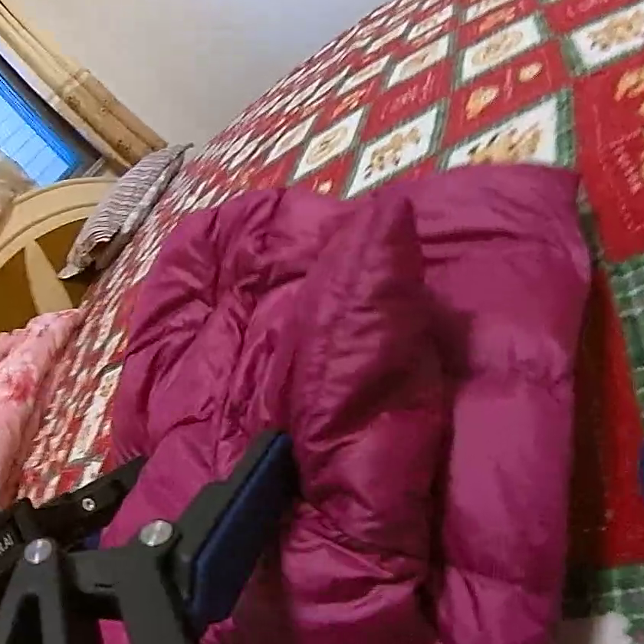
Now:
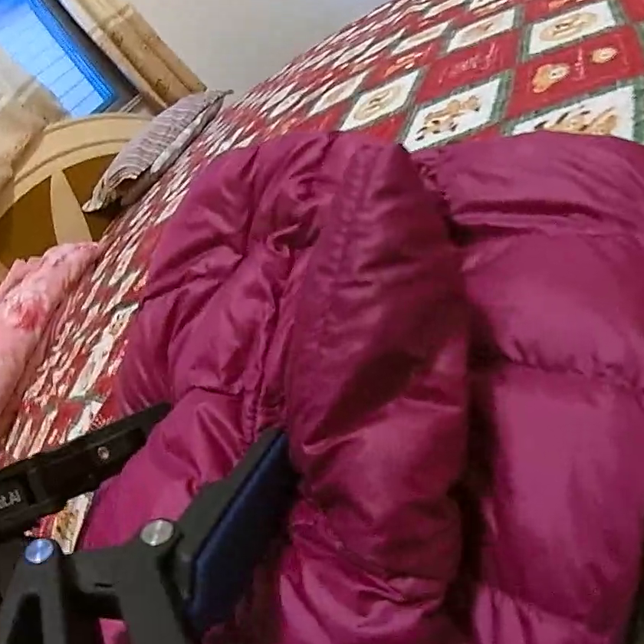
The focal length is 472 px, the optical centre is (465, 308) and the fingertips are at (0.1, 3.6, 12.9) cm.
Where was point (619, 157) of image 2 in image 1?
[533, 180]
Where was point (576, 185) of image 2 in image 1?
[496, 212]
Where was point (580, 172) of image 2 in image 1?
[500, 200]
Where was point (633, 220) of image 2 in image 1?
[547, 236]
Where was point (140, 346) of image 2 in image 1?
[127, 400]
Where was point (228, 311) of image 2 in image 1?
[204, 356]
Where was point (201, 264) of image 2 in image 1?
[177, 318]
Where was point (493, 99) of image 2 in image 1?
[431, 129]
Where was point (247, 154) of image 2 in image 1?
[209, 215]
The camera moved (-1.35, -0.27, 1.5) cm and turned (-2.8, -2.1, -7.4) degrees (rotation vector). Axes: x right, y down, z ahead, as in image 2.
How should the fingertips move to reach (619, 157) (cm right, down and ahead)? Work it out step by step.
Match in image 1: (533, 180)
Lens distortion: too large to triangulate
Estimated depth ≈ 12.4 cm
Right of the camera ≈ 4.4 cm
Down from the camera ≈ -4.3 cm
Offset = (right, down, depth) − fingertips = (4.4, -4.3, 12.4) − (0.1, 3.6, 12.9) = (4.3, -7.9, -0.5) cm
Would closing now pinch that exact spot? no
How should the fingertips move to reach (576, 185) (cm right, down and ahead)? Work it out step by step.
Match in image 1: (496, 212)
Lens distortion: too large to triangulate
Estimated depth ≈ 12.3 cm
Right of the camera = (x − centre x) × depth / focal length = (576 − 465) × 12.3 / 472 = 2.9 cm
Down from the camera = (y − centre y) × depth / focal length = (185 − 308) × 12.3 / 472 = -3.2 cm
Offset = (right, down, depth) − fingertips = (2.9, -3.2, 12.3) − (0.1, 3.6, 12.9) = (2.8, -6.8, -0.6) cm
Would closing now pinch that exact spot? no
